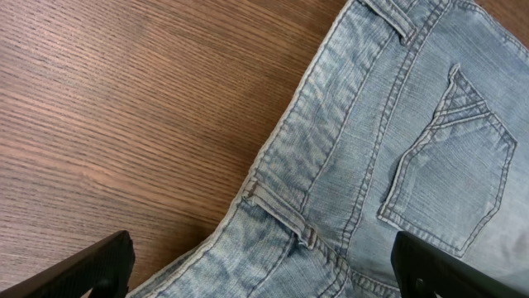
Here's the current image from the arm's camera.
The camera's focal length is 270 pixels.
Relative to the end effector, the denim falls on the right.
